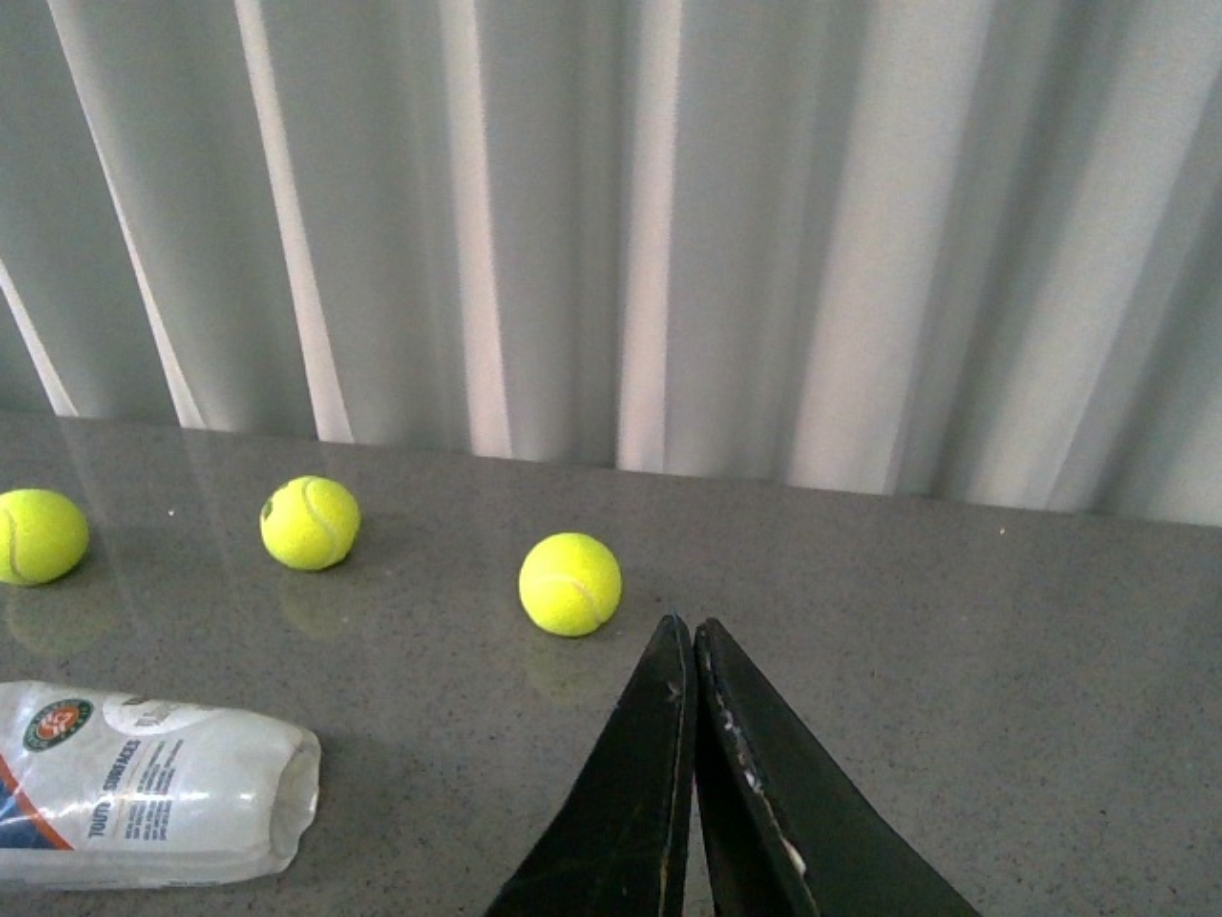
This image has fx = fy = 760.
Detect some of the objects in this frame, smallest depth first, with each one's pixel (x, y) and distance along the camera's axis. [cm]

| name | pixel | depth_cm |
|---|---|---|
| clear plastic tube | [100, 789] | 32.6 |
| yellow tennis ball | [569, 583] | 48.3 |
| yellow tennis ball | [42, 533] | 50.7 |
| yellow tennis ball | [312, 522] | 53.2 |

